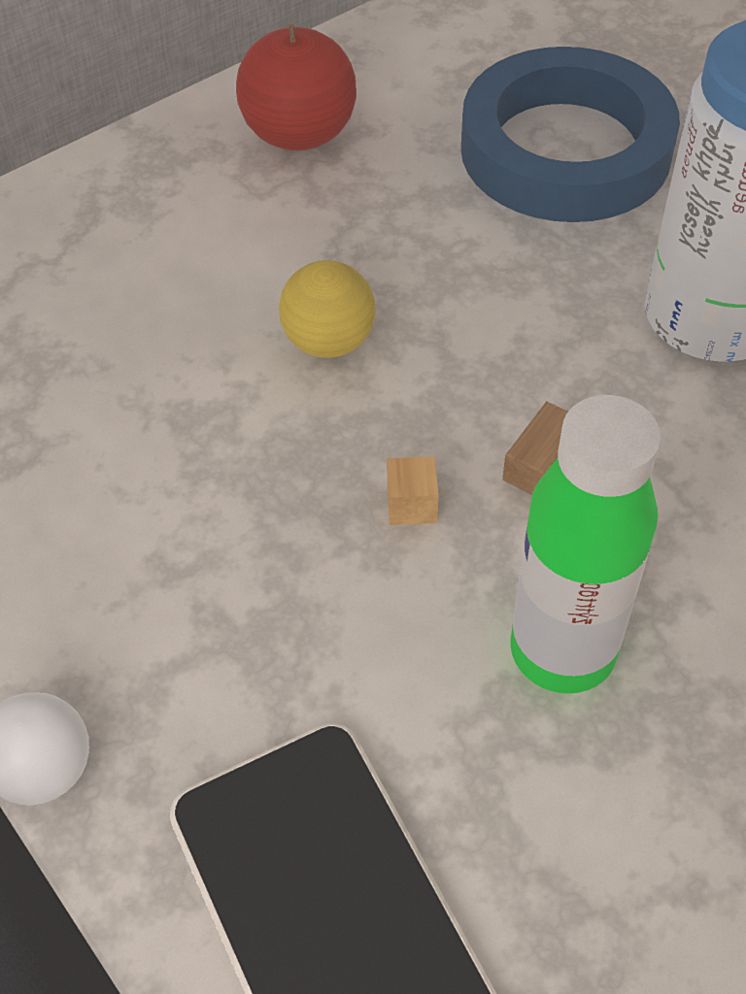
Which one is more distant from the lens: the bottle at (586, 546) or the ball at (326, 309)? Answer in a sentence.
Answer:
Measured from the camera, the farther of the bottle at (586, 546) and the ball at (326, 309) is the ball.
Which one is more distant from the lens: the spot at pixel (421, 484) or the spot at pixel (273, 95)? Answer in a sentence.
Answer:
Measured from the camera, the farther of the spot at pixel (421, 484) and the spot at pixel (273, 95) is the spot at pixel (273, 95).
Which one is more distant from the lens: the spot at pixel (239, 771) or the spot at pixel (685, 350)? Answer in a sentence.
Answer:
Measured from the camera, the farther of the spot at pixel (239, 771) and the spot at pixel (685, 350) is the spot at pixel (685, 350).
Which one is more distant from the lens: the block at (534, 448) or the spot at pixel (13, 723)? Answer in a sentence.
Answer:
Measured from the camera, the farther of the block at (534, 448) and the spot at pixel (13, 723) is the block at (534, 448).
Which one is more distant from the lens: the spot at pixel (668, 487) or the spot at pixel (639, 145)? Answer in a sentence.
Answer:
Measured from the camera, the farther of the spot at pixel (668, 487) and the spot at pixel (639, 145) is the spot at pixel (639, 145).
So how far is the spot at pixel (13, 723) from the spot at pixel (668, 487)? No need to be exact. Answer in a sentence.
Answer:
The direct distance between the spot at pixel (13, 723) and the spot at pixel (668, 487) works out to 284 mm.
How long would a straight line from the ball at (326, 309) to the block at (534, 448) be? No need to be exact. Answer in a sentence.
Answer:
The distance of the ball at (326, 309) from the block at (534, 448) is about 110 mm.
